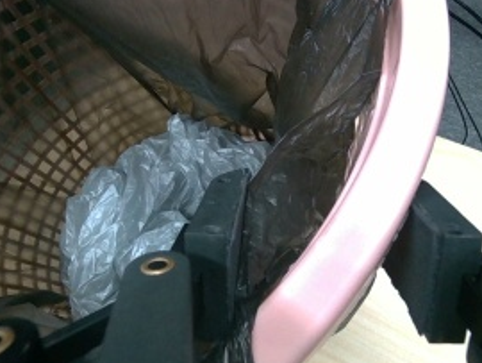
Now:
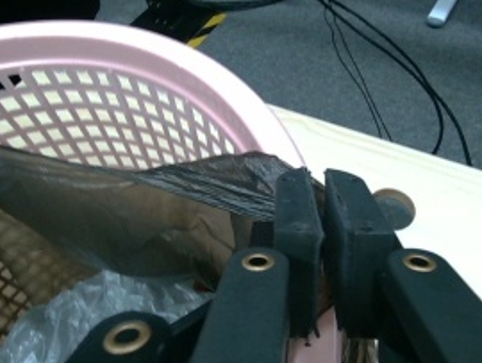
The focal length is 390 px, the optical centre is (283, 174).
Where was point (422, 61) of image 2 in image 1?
out of view
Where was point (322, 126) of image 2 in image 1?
out of view
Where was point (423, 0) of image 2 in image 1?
out of view
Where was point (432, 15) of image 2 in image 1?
out of view
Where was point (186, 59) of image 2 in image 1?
out of view
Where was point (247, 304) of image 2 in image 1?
on the gripper
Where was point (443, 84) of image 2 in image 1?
out of view
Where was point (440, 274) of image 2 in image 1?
on the gripper
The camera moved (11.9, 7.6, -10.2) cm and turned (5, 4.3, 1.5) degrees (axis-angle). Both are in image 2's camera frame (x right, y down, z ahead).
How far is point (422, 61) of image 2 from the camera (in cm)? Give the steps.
In image 1: out of view, so can't triangulate
Depth by eye ≈ 140.1 cm
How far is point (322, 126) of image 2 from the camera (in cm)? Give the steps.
In image 1: out of view, so can't triangulate
Depth by eye ≈ 46.9 cm
